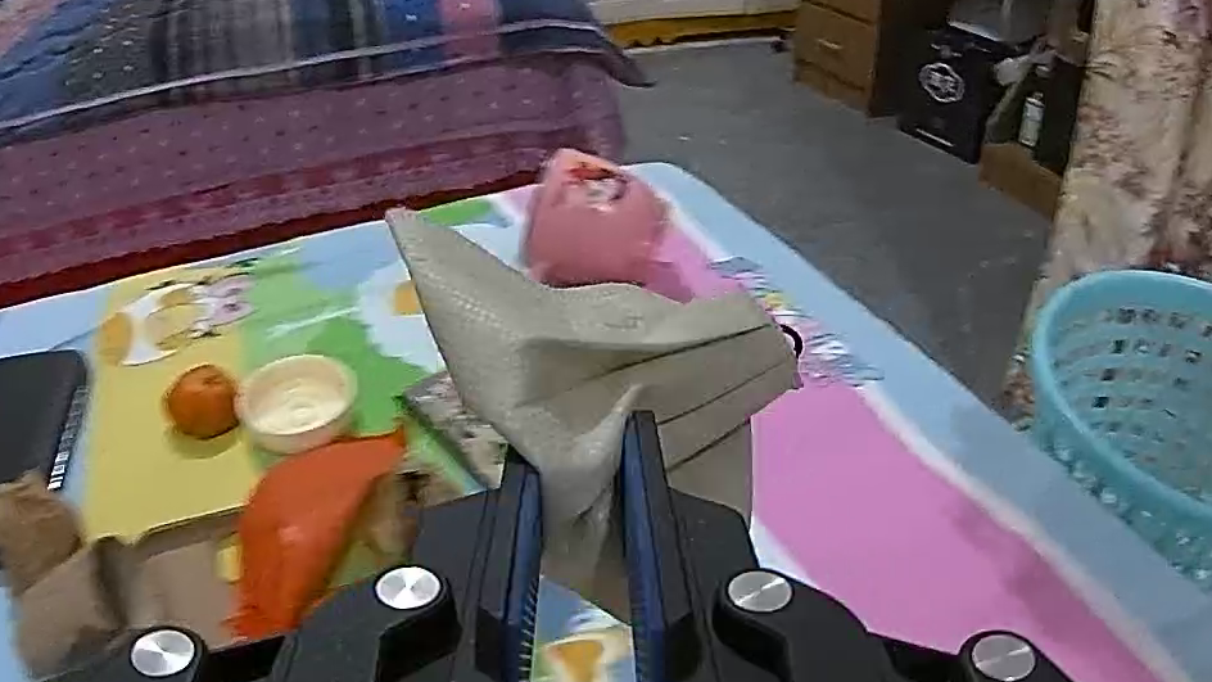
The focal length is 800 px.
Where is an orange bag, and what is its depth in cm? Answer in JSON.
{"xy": [312, 520], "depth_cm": 27.7}
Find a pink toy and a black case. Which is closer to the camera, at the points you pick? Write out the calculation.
Pink toy: pixel (593, 235), depth ≈ 45.5 cm
Black case: pixel (10, 455), depth ≈ 32.7 cm
Comparison: 32.7 < 45.5
Answer: black case
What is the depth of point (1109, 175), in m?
0.78
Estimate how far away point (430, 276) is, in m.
0.13
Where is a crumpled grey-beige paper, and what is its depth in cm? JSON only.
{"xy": [593, 347], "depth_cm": 12.0}
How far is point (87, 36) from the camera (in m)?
1.06
